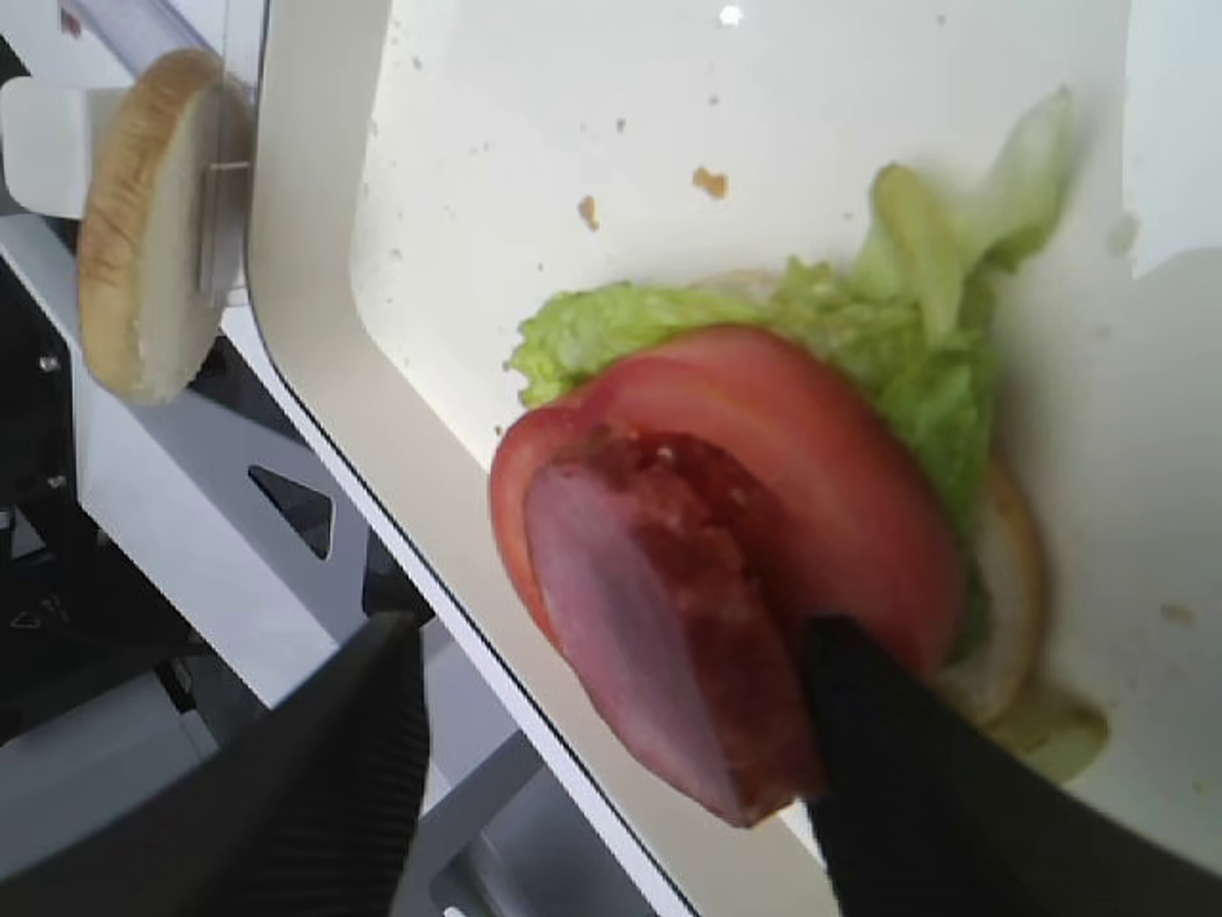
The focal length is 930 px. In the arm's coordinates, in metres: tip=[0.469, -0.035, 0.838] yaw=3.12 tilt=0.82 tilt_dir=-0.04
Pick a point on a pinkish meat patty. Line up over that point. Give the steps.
Pinkish meat patty: pixel (671, 612)
Going straight down, the gripper lands at: (641, 672)
Error right in the image ≈ 0.009 m
Error up in the image ≈ 0.014 m
Image right, in the arm's axes = (cos(yaw), sin(yaw)) = (cos(3.12), sin(3.12)) = (-1.000, 0.022)
Image up, in the arm's axes = (-sin(yaw), cos(yaw)) = (-0.022, -1.000)
Move = error right * image right + error up * image up = 0.009 * (-1.000, 0.022) + 0.014 * (-0.022, -1.000) = (-0.009, -0.014) m
New position = tip + move = (0.469, -0.035) + (-0.009, -0.014) = (0.460, -0.049) m
Length of the move = sqrt((-0.009)^2 + (-0.014)^2) = 0.017 m
Lined up before moving (within 0.02 m)? 0.017 < 0.02, so yes
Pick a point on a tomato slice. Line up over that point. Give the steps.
Tomato slice: pixel (841, 478)
Going straight down, the gripper lands at: (641, 672)
Error right in the image ≈ 0.015 m
Error up in the image ≈ 0.027 m
Image right, in the arm's axes = (cos(yaw), sin(yaw)) = (cos(3.12), sin(3.12)) = (-1.000, 0.022)
Image up, in the arm's axes = (-sin(yaw), cos(yaw)) = (-0.022, -1.000)
Move = error right * image right + error up * image up = 0.015 * (-1.000, 0.022) + 0.027 * (-0.022, -1.000) = (-0.016, -0.027) m
New position = tip + move = (0.469, -0.035) + (-0.016, -0.027) = (0.453, -0.062) m
Length of the move = sqrt((-0.016)^2 + (-0.027)^2) = 0.031 m
Lined up before moving (within 0.02 m)? 0.031 >= 0.02, so no
